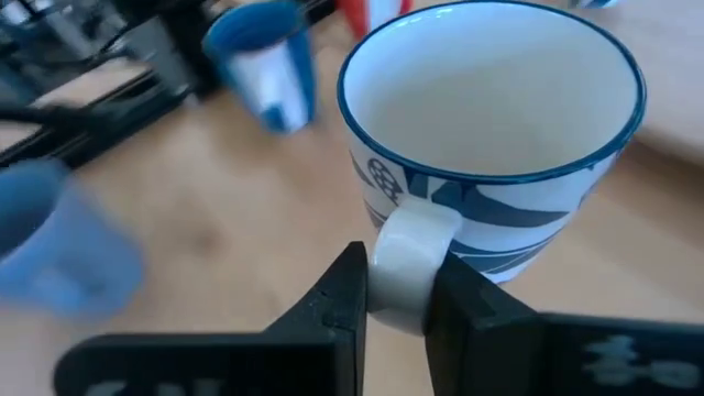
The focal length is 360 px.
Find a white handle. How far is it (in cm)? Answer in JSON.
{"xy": [421, 226], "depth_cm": 9.1}
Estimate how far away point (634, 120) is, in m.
0.09
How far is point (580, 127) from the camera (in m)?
0.11
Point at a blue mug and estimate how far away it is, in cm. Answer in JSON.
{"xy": [260, 69], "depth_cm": 28.0}
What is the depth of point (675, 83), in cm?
27.2
